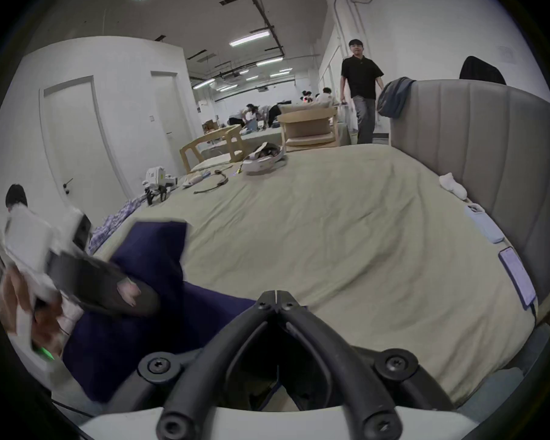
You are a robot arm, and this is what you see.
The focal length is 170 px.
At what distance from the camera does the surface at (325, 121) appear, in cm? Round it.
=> 138 centimetres
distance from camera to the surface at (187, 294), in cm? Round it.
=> 27 centimetres
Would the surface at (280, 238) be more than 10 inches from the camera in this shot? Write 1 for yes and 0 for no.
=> 1
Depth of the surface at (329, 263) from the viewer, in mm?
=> 298 millimetres
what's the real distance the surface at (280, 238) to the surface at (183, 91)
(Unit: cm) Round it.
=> 407 centimetres
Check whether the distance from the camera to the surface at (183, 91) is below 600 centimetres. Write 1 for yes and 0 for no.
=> 1
